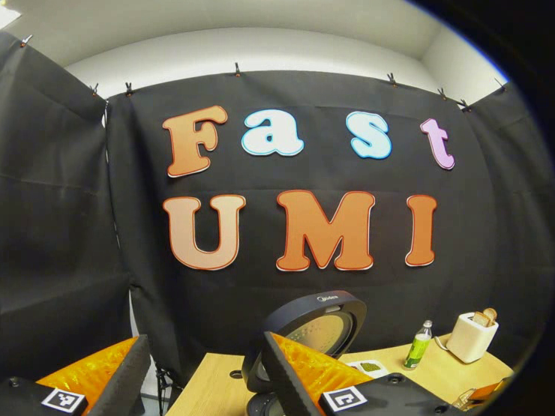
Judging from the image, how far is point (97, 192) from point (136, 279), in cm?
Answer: Best guess: 47.2 cm.
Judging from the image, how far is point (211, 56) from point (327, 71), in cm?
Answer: Best guess: 59.9 cm.
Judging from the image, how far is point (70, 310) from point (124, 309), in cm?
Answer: Best guess: 34.2 cm.
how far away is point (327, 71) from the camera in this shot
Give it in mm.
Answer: Somewhere near 1010 mm.
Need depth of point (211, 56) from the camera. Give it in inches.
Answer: It's about 40.2 in away.
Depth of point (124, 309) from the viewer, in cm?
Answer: Approximately 77.8 cm.
